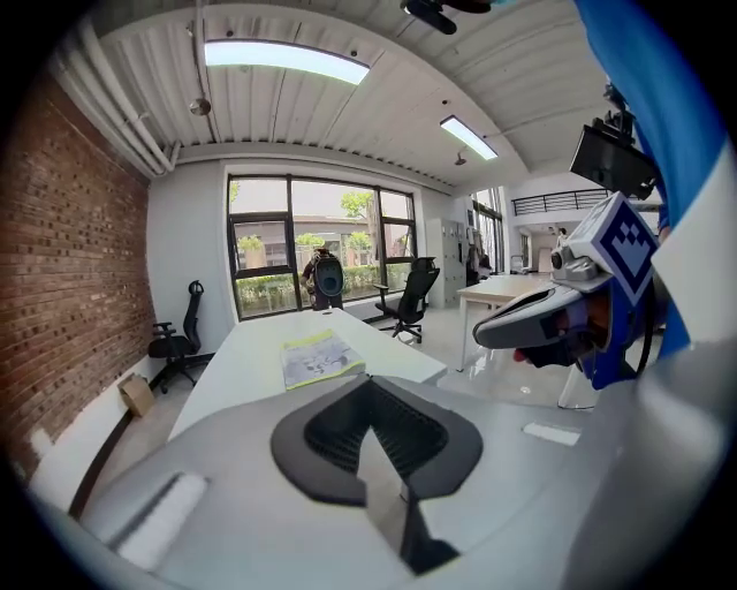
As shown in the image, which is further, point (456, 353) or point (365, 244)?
point (365, 244)

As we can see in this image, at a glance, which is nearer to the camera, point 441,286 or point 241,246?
point 241,246

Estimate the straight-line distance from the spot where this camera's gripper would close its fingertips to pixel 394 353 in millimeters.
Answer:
386

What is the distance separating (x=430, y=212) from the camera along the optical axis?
3.534 metres

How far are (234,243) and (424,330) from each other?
305.8cm

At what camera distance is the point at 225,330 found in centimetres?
193.2

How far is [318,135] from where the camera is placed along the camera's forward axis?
187.8cm

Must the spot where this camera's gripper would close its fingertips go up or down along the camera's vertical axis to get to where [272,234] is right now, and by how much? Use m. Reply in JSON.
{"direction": "up", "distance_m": 0.926}

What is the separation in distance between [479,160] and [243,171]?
403.9 centimetres

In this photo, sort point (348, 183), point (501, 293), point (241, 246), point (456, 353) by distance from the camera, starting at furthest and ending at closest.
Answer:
1. point (348, 183)
2. point (241, 246)
3. point (456, 353)
4. point (501, 293)

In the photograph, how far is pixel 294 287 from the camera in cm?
260.1

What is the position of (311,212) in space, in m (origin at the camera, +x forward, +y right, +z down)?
(2.640, -0.904, -1.310)

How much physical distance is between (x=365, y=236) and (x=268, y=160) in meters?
2.037

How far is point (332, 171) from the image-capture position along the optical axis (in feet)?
8.028

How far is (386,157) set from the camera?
2588 millimetres

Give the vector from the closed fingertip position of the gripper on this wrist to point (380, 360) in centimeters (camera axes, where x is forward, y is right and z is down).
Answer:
(33.0, 2.9, 12.6)

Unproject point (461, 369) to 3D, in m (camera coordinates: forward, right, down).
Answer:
(1.404, 0.869, 0.710)

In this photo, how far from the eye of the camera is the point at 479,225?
4.488 m

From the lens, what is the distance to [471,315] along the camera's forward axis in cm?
280.7

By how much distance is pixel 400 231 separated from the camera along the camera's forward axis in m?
3.540

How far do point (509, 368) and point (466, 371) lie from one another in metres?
0.442

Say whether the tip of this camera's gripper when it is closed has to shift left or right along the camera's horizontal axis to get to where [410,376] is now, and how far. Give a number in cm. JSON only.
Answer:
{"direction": "right", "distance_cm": 9.0}

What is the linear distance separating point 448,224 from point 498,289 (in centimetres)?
251.4

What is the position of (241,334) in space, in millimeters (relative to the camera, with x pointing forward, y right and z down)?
(672, -564, 192)

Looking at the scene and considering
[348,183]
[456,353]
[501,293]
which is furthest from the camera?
[348,183]

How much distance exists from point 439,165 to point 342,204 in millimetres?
2088

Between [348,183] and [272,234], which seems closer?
[272,234]
